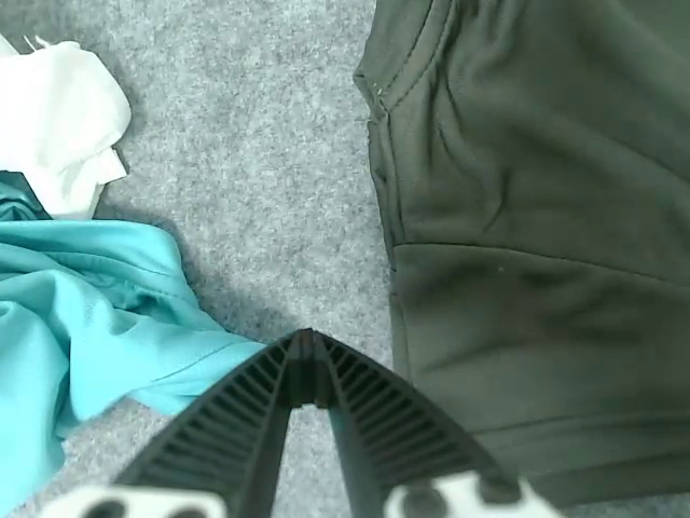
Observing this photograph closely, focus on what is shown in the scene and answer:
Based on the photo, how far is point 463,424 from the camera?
19.1cm

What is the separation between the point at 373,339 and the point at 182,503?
12.8cm

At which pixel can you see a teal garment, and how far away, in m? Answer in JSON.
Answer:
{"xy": [76, 313], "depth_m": 0.172}

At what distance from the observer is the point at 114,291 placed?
20.2 cm

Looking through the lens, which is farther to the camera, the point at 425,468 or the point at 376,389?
the point at 376,389

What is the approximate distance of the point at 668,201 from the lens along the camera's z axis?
0.18 metres

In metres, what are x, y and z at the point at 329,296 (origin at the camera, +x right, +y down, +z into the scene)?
(-0.006, 0.015, 0.197)

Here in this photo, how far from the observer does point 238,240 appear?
202 mm

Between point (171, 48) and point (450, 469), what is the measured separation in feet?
0.64

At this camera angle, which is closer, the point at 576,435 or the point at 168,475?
the point at 168,475

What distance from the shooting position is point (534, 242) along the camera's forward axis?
0.613 ft

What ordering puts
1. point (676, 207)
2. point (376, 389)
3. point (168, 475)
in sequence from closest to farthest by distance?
point (168, 475)
point (376, 389)
point (676, 207)

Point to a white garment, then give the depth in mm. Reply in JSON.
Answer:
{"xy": [59, 120], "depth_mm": 186}

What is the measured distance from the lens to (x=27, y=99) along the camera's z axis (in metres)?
0.18

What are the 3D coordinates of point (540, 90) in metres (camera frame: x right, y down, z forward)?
(0.075, -0.064, 0.185)

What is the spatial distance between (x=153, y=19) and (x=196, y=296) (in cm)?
11.8

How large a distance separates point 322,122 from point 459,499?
0.16m

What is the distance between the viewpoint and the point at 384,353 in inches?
7.64

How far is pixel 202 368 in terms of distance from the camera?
0.551ft
